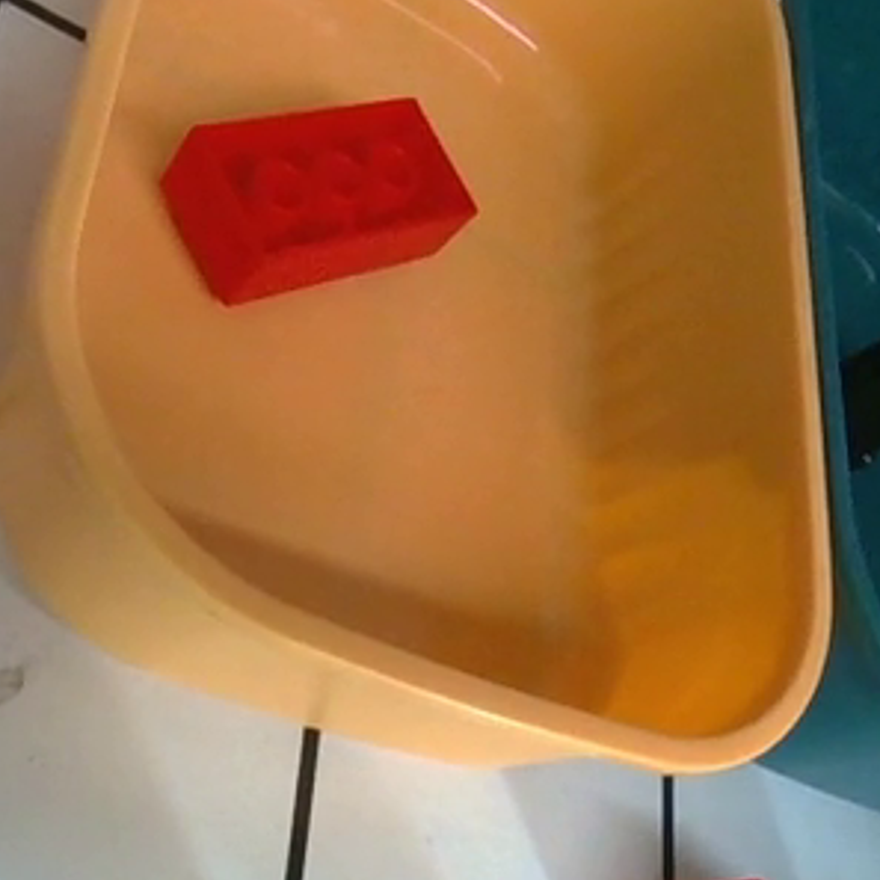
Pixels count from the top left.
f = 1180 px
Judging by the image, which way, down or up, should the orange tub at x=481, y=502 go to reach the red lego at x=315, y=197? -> up
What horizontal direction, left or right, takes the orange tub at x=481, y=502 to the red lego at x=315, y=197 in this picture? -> left
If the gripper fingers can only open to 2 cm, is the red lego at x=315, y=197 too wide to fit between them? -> yes
